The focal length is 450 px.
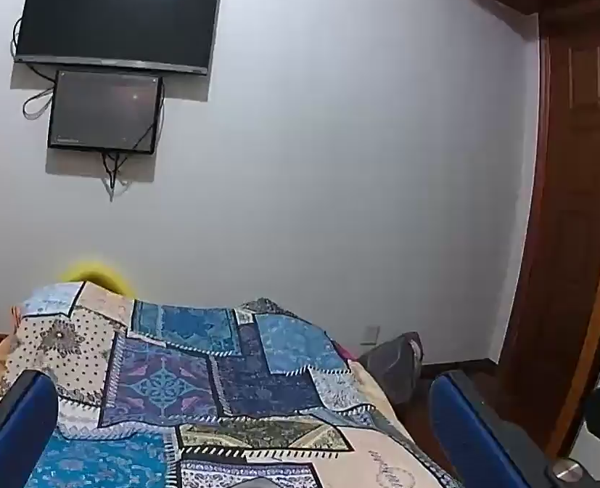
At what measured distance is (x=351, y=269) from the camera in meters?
1.927

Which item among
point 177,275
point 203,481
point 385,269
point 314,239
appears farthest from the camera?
point 385,269

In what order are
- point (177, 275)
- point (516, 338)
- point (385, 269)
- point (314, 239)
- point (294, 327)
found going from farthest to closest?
point (516, 338), point (385, 269), point (314, 239), point (177, 275), point (294, 327)

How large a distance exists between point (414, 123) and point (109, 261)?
1409 millimetres

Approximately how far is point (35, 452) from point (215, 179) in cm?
161.4

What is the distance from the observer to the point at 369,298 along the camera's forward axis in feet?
6.526

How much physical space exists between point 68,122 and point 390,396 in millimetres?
1572

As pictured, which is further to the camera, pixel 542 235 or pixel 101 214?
pixel 542 235

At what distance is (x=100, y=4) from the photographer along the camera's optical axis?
1.313 metres

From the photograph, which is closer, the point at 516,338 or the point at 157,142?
the point at 157,142

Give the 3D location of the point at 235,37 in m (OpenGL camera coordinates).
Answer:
(-0.231, 0.796, -1.579)

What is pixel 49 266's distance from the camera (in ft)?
4.883

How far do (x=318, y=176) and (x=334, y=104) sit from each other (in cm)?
30.5

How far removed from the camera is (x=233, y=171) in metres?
1.672

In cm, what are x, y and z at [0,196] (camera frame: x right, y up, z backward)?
(-109.8, 18.1, -137.5)

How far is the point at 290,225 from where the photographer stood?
1.792 m

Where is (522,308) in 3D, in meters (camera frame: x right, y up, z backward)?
(1.177, -0.332, -2.128)

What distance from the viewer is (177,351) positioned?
85.7 cm

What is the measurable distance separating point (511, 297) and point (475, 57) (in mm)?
1249

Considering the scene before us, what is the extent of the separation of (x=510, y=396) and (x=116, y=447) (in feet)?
6.886

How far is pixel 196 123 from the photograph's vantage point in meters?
1.590

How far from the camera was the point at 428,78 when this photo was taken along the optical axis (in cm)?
189.5

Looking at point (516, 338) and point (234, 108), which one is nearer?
point (234, 108)
